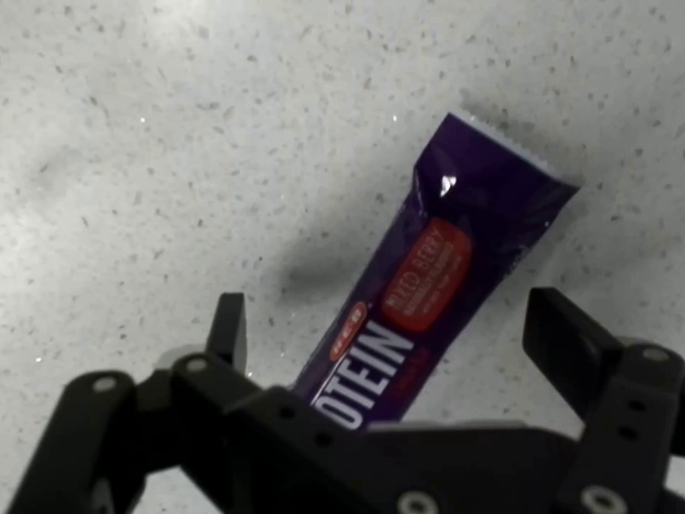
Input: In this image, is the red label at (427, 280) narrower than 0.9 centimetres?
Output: no
